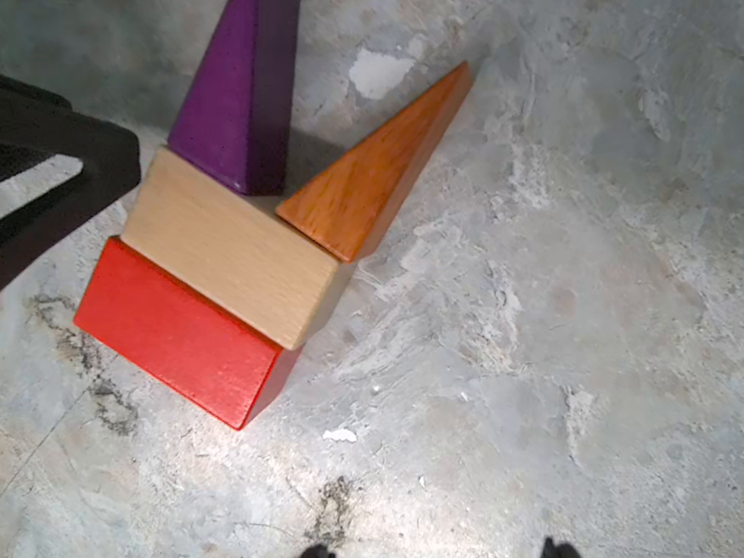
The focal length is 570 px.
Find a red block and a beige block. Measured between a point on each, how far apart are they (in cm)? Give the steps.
Red block: pixel (144, 315), depth ≈ 16.5 cm
Beige block: pixel (201, 230), depth ≈ 16.0 cm
Difference in the image plane ≈ 2.9 cm
Depth difference = 16.5 - 16.0 = 0.5 cm
Straight-line distance = sqrt(difference in the image plane^2 + depth difference^2) = sqrt(2.9^2 + 0.5^2) = 2.9 cm
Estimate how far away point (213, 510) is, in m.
0.202
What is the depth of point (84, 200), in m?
0.158
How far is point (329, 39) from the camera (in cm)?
17.9
